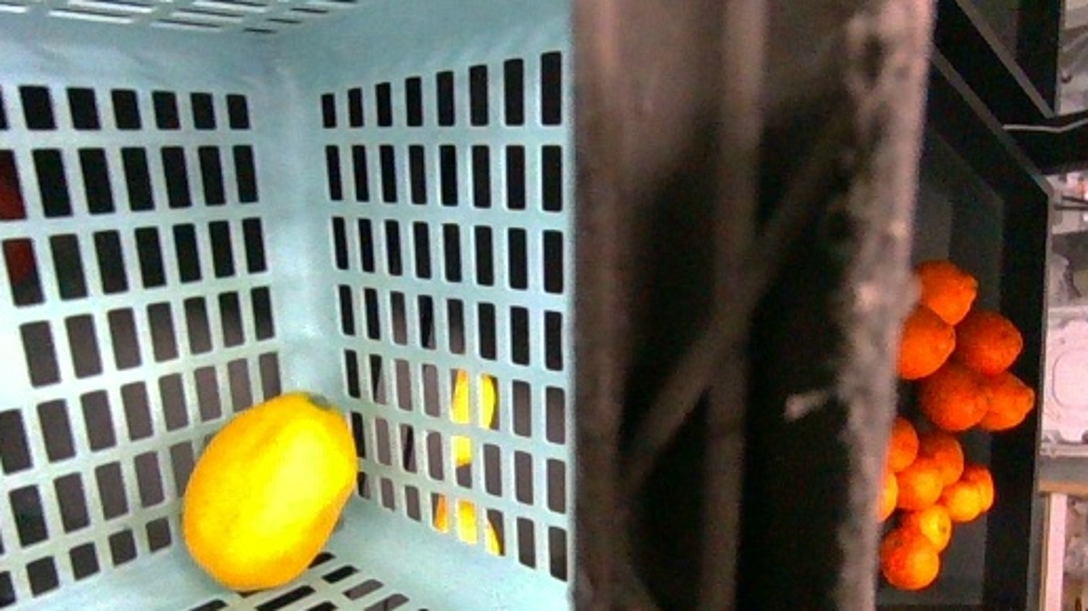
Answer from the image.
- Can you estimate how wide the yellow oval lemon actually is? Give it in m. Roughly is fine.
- Approximately 0.06m.
